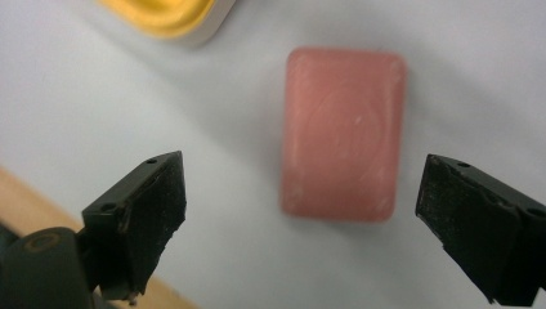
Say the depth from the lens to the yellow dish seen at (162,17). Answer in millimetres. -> 115mm.
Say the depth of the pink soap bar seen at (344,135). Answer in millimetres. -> 123mm.
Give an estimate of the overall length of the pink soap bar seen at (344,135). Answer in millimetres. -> 76mm.
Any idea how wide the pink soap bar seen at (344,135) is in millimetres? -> 51mm.
